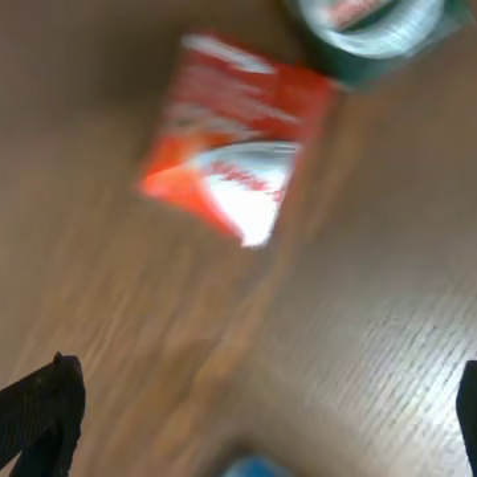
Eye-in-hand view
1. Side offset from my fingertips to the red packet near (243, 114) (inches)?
left by 0.5 inches
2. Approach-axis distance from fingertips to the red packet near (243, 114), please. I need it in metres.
0.131 metres
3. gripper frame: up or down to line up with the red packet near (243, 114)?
up
